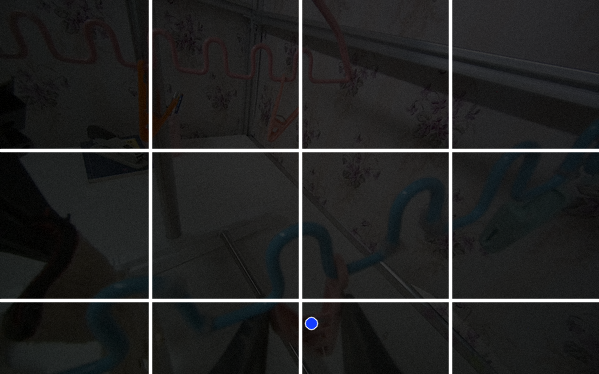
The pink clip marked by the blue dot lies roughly 0.016 meters from the fingertips.
